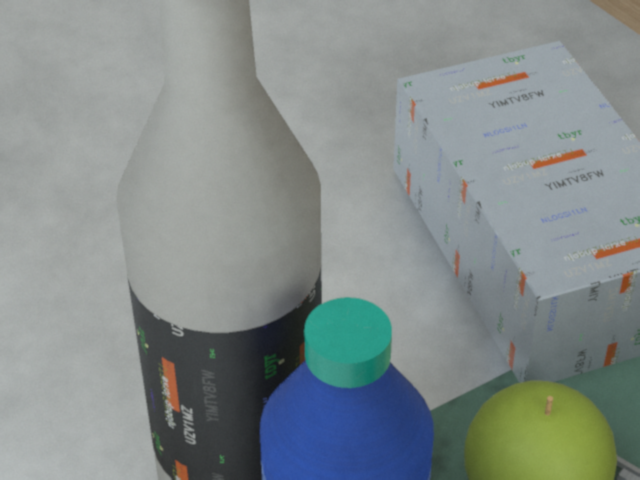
Of the two, the surface at (401,80) and the surface at (246,466), which is closest to the camera?
=> surface at (246,466)
Find the depth of the box @ (530,204). [meters] Roughly is fine. Number only.
=> 0.68
How far is the surface at (511,72) from me, looking through this camera? [meters] Roughly is fine. Number only.
=> 0.76
Work out how far the surface at (305,426) is from the camera's viewpoint. [meters] Roughly is fine. Number only.
=> 0.49
